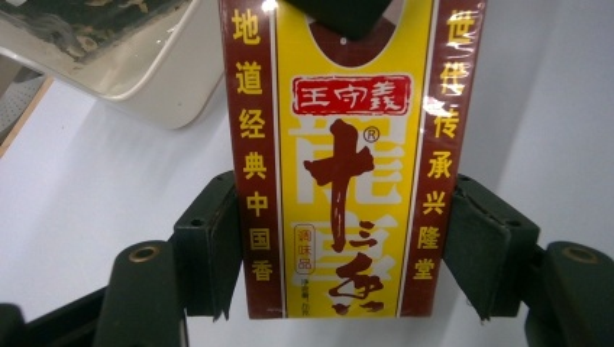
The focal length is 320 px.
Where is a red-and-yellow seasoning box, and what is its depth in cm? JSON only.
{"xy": [348, 107], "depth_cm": 7.3}
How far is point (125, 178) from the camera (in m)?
0.221
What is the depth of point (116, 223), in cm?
20.9
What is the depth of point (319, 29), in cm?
6.7
